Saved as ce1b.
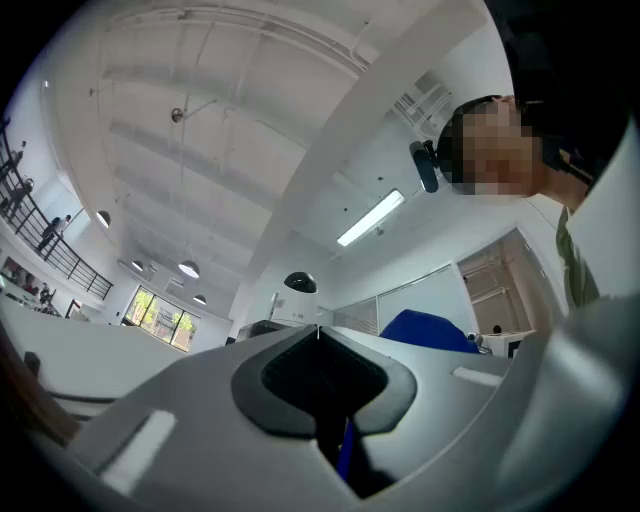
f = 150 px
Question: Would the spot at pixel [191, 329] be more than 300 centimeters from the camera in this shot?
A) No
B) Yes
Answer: B

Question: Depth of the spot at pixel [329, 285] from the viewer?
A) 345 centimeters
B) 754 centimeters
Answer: A

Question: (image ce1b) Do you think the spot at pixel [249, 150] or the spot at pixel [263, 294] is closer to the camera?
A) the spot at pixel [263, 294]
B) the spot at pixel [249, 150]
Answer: B

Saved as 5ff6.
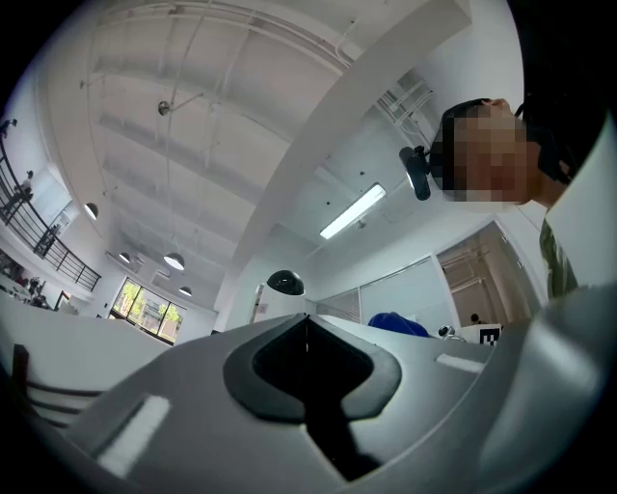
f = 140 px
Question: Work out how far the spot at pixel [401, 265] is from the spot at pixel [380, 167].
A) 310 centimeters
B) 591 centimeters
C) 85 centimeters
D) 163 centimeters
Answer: D

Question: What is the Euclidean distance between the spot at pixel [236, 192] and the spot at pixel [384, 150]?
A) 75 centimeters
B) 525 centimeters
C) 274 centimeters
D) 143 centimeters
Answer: C

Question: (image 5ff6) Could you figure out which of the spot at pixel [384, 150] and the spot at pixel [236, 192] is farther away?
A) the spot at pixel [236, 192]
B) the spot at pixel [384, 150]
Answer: A

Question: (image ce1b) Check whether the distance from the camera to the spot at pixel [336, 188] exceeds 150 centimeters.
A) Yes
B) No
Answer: A

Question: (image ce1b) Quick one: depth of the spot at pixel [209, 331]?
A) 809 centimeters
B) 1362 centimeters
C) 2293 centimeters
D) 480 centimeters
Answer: D

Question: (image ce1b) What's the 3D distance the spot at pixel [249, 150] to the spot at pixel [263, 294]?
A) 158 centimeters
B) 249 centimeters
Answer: B

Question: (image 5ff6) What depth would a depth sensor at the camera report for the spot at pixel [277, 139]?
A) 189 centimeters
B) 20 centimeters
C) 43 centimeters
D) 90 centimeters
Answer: A

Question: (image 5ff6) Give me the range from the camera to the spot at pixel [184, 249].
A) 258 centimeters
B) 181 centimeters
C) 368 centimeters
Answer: C

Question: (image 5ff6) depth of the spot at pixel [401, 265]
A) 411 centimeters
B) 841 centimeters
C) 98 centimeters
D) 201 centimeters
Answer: D

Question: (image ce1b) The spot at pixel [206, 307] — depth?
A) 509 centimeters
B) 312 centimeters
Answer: A

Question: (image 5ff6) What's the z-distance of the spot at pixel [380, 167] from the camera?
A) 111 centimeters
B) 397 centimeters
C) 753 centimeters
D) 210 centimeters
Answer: D

